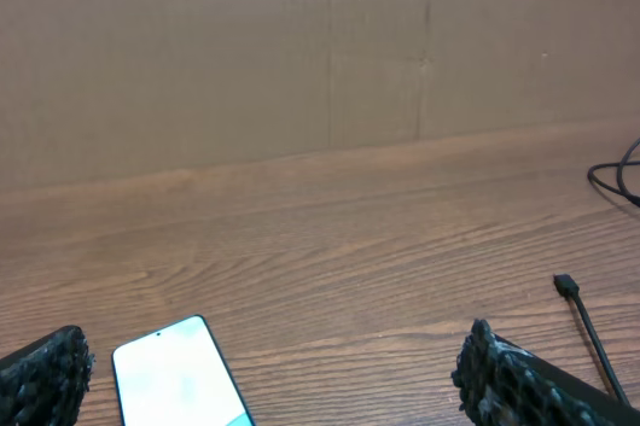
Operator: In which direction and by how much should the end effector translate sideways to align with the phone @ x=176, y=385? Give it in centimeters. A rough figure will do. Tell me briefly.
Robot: Looks like 7 cm to the left.
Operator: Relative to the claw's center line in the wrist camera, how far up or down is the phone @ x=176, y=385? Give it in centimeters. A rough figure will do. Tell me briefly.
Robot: I'd say 16 cm down.
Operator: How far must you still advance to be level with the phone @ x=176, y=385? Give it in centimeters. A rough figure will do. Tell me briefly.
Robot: About 12 cm.
